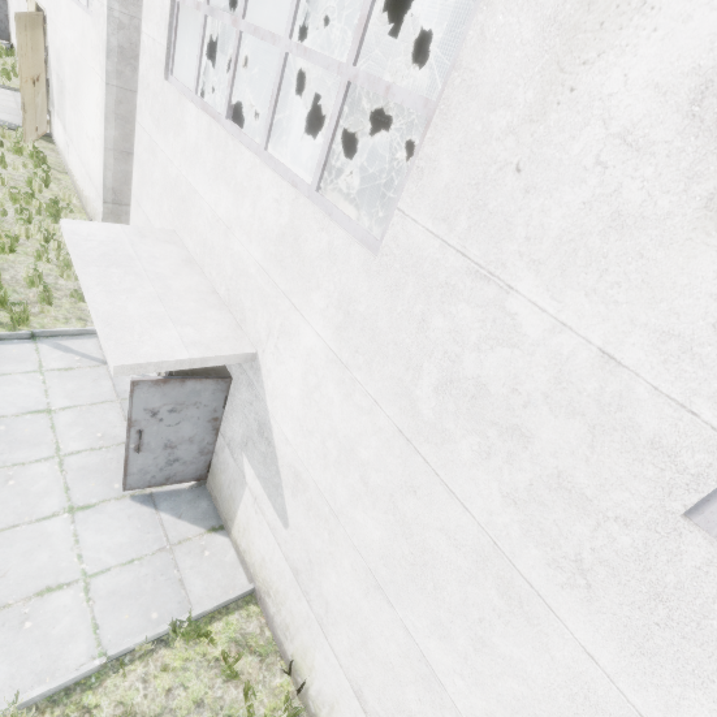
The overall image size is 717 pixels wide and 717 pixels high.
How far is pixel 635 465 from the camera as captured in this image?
6.65 feet

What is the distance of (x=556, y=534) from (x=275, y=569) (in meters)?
3.82

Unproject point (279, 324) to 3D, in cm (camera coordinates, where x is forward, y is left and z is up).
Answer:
(445, 85, 36)

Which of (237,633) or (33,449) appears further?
(33,449)

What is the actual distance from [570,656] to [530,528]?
711 millimetres

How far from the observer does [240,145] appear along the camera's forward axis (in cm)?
471

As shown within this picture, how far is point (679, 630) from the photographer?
6.41ft

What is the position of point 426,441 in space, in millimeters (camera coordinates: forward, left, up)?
(3030, -490, -606)

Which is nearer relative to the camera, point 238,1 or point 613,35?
point 613,35

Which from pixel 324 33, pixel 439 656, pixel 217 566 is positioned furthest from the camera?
pixel 324 33

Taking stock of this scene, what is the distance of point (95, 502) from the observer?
5.85 meters

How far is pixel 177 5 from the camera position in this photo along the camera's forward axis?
583cm

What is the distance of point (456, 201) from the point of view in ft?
8.68

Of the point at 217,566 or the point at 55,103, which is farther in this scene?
the point at 55,103

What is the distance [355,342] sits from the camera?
11.5 ft

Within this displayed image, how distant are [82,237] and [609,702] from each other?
6888 millimetres

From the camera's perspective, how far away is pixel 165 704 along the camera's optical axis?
14.6ft

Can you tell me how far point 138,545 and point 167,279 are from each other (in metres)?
3.62

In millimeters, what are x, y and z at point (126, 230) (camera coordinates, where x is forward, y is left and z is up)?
(6056, 3390, 1862)

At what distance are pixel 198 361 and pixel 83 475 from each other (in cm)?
332

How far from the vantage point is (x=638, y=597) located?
81.7 inches

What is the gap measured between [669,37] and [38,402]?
852 centimetres

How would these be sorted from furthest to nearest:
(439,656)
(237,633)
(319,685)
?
(237,633)
(319,685)
(439,656)
